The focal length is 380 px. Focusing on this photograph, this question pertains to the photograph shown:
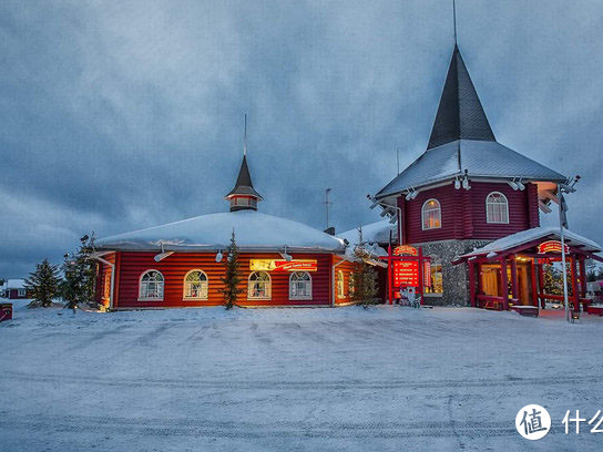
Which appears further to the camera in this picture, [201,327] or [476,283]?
[476,283]

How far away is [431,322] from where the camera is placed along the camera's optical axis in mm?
14318

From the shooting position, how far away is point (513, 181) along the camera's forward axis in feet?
71.6

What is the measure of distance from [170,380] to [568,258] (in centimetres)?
1979

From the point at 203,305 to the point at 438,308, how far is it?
1259 cm

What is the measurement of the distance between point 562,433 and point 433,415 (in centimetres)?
139

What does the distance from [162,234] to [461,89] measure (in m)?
23.0

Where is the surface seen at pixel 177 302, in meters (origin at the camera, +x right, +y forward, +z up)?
(-6.32, 20.03, -3.97)

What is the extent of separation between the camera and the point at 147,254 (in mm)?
20069

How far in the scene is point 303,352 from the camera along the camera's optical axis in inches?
347

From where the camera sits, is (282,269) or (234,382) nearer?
(234,382)

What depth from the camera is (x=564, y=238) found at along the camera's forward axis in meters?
17.6

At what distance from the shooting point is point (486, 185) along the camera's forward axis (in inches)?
882

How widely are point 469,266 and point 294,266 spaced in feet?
32.6

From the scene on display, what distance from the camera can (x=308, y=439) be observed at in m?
4.16

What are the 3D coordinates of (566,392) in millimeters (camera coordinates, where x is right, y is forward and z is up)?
(3941, 5477, -2478)

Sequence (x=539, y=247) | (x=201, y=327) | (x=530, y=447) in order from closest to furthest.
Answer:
(x=530, y=447) → (x=201, y=327) → (x=539, y=247)

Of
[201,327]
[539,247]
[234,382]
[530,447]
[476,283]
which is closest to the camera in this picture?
[530,447]

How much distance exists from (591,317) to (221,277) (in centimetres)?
1749

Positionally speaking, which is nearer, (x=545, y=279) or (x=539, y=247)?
(x=539, y=247)

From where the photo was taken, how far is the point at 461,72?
2848 cm

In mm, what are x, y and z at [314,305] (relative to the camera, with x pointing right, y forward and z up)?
(720, 21005, -4361)

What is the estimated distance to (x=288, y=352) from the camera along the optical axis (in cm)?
886
